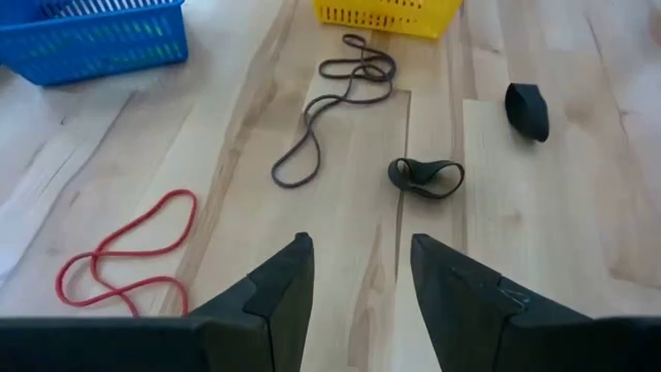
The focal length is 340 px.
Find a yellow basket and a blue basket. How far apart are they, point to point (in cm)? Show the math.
Yellow basket: pixel (414, 17), depth ≈ 30.6 cm
Blue basket: pixel (72, 40), depth ≈ 24.9 cm
Offset across the image ≈ 27.5 cm
Depth offset = 30.6 − 24.9 = 5.7 cm
Total distance = √(offset across the image² + depth offset²) = √(27.5² + 5.7²) = 28.1 cm
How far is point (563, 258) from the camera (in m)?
0.210
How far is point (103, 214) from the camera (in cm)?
21.7
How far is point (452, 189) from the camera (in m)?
0.231
